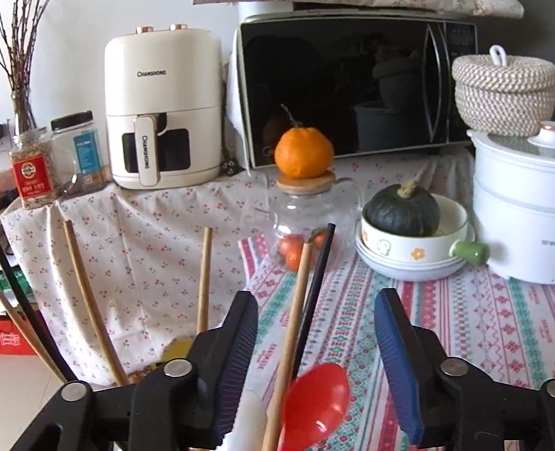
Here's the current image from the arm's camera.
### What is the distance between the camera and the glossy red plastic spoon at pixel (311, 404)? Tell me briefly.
About 13.5 cm from the camera.

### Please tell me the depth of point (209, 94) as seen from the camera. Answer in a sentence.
The camera is 63.0 cm from point (209, 94).

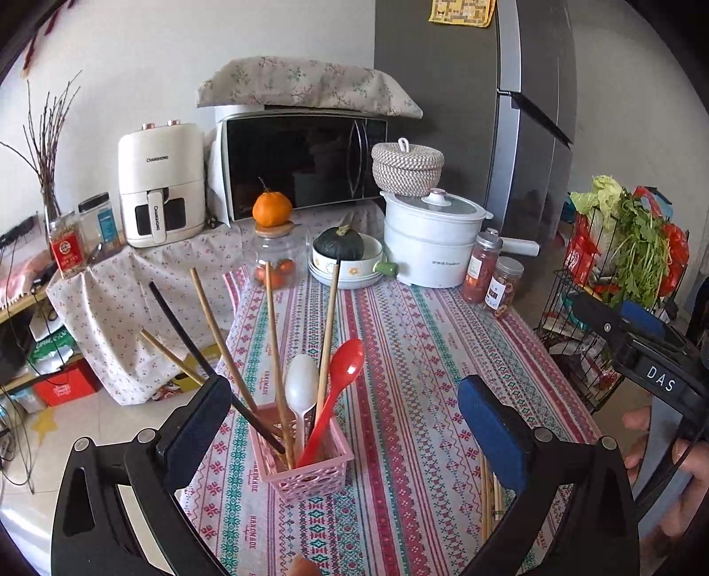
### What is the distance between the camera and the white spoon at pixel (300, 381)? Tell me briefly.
About 22.7 cm from the camera.

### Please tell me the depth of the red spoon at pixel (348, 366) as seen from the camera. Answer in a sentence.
The camera is 22.7 cm from the red spoon at pixel (348, 366).

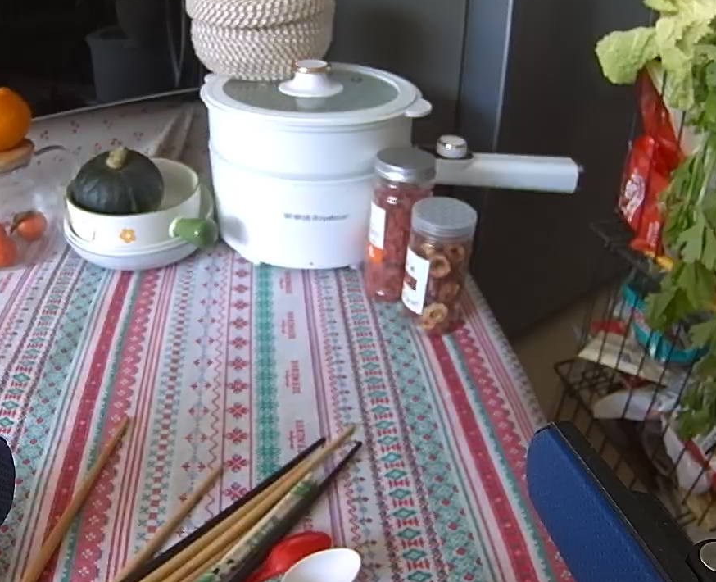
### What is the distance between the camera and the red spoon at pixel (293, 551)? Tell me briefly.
About 37.0 cm from the camera.

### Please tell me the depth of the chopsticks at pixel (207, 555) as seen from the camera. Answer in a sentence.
The camera is 35.8 cm from the chopsticks at pixel (207, 555).

